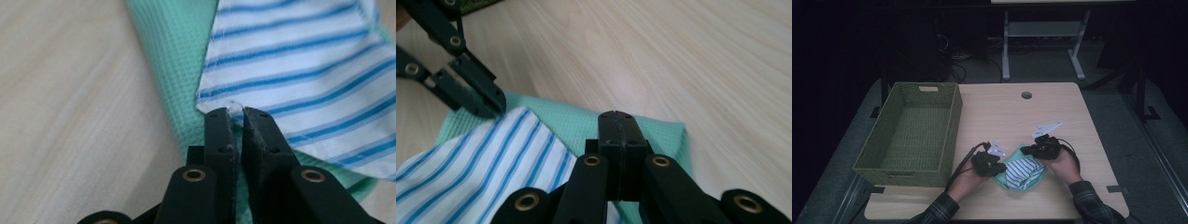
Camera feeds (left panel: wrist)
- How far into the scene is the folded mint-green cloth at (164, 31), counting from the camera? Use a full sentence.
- In camera coordinates, the folded mint-green cloth at (164, 31) has a depth of 13.0 cm.
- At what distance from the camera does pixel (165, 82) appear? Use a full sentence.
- Measured from the camera, pixel (165, 82) is 12.0 cm away.
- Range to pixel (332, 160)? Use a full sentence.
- The range from the camera to pixel (332, 160) is 10.0 cm.
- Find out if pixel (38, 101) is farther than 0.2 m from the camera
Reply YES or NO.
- NO
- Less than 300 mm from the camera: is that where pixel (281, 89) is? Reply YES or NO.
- YES
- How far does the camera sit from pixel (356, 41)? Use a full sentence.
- In camera coordinates, pixel (356, 41) has a depth of 13.3 cm.
